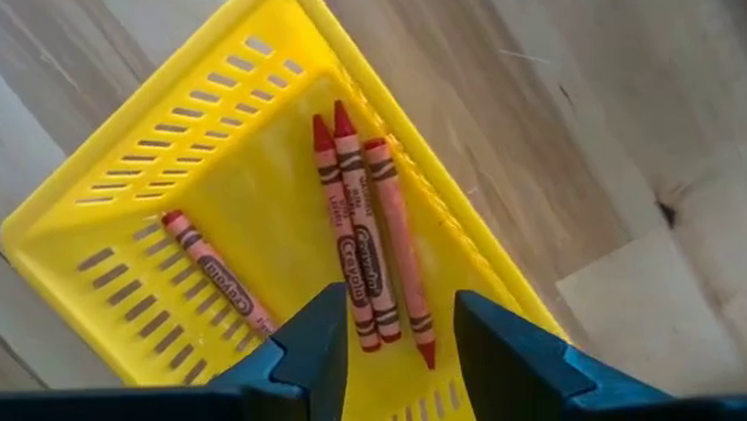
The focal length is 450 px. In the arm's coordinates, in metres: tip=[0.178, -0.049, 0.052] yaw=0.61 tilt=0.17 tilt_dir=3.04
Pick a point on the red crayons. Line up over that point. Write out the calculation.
Red crayons: pixel (365, 243)
Where the gripper would land: (419, 239)
Offset right in the picture ≈ -0.019 m
Offset up in the picture ≈ 0.000 m
Picture right, in the arm's axes = (cos(yaw), sin(yaw)) = (cos(0.61), sin(0.61)) = (0.820, 0.573)
Picture up, in the arm's axes = (-sin(yaw), cos(yaw)) = (-0.573, 0.820)
Move = offset right × picture right + offset up × picture up = -0.019 × (0.820, 0.573) + 0.000 × (-0.573, 0.820) = (-0.016, -0.011) m
Target = tip + move = (0.178, -0.049) + (-0.016, -0.011) = (0.162, -0.060) m
Distance to move = √((-0.016)² + (-0.011)²) = 0.019 m
Lined up to begin with (within 0.02 m)? 0.019 < 0.02, so yes
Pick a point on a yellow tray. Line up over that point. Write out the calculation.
Yellow tray: pixel (129, 188)
Where the gripper would land: (419, 239)
Offset right in the picture ≈ -0.093 m
Offset up in the picture ≈ 0.022 m
Picture right, in the arm's axes = (cos(yaw), sin(yaw)) = (cos(0.61), sin(0.61)) = (0.820, 0.573)
Picture up, in the arm's axes = (-sin(yaw), cos(yaw)) = (-0.573, 0.820)
Move = offset right × picture right + offset up × picture up = -0.093 × (0.820, 0.573) + 0.022 × (-0.573, 0.820) = (-0.089, -0.035) m
Target = tip + move = (0.178, -0.049) + (-0.089, -0.035) = (0.089, -0.084) m
Distance to move = √((-0.089)² + (-0.035)²) = 0.096 m
Lined up to begin with (within 0.02 m)? 0.096 ≥ 0.02, so no
